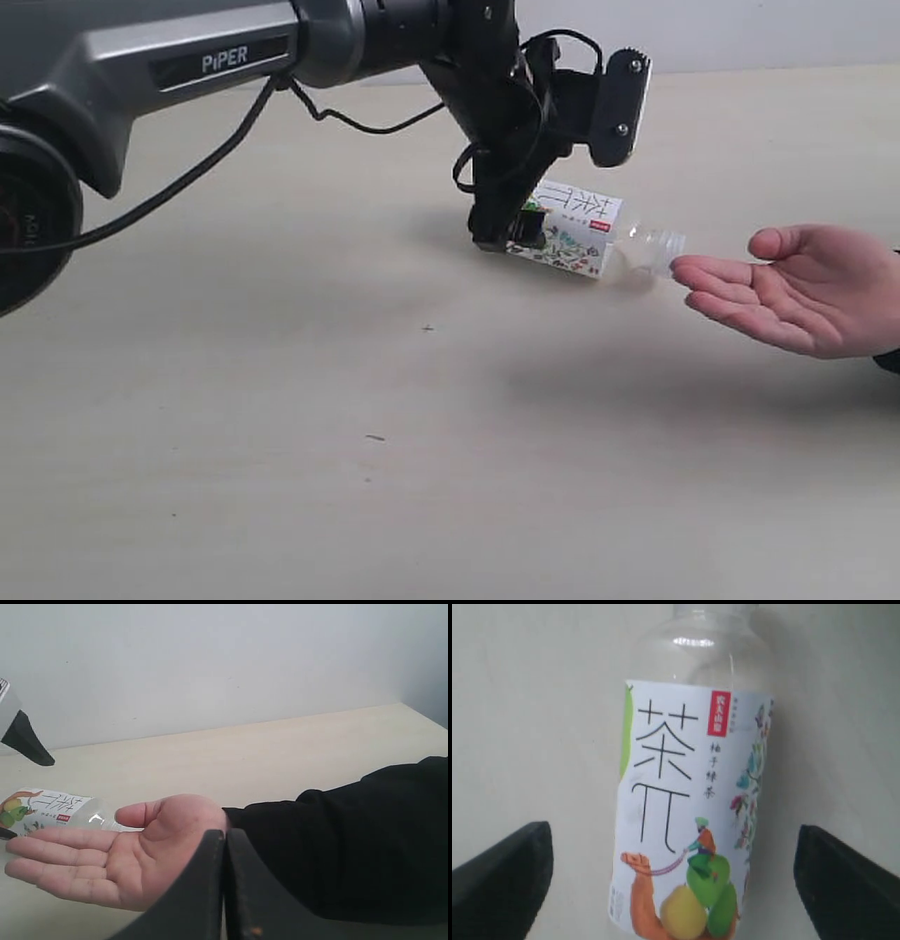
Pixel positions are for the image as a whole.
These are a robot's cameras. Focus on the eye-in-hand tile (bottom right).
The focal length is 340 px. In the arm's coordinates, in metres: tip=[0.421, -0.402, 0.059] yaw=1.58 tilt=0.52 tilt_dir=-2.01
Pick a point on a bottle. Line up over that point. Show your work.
Bottle: pixel (690, 815)
Spot straight below the gripper: (698, 832)
Error right in the picture ≈ -0.003 m
Error up in the picture ≈ 0.007 m
Picture right, in the arm's axes = (cos(yaw), sin(yaw)) = (cos(1.58), sin(1.58)) = (-0.009, 1.000)
Picture up, in the arm's axes = (-sin(yaw), cos(yaw)) = (-1.000, -0.009)
Move = error right · picture right + error up · picture up = -0.003 · (-0.009, 1.000) + 0.007 · (-1.000, -0.009) = (-0.007, -0.003) m
Goal = tip + move = (0.421, -0.402) + (-0.007, -0.003) = (0.414, -0.405) m
Distance to move = √((-0.007)² + (-0.003)²) = 0.008 m
Lined up before moving (within 0.02 m)? 0.008 < 0.02, so yes
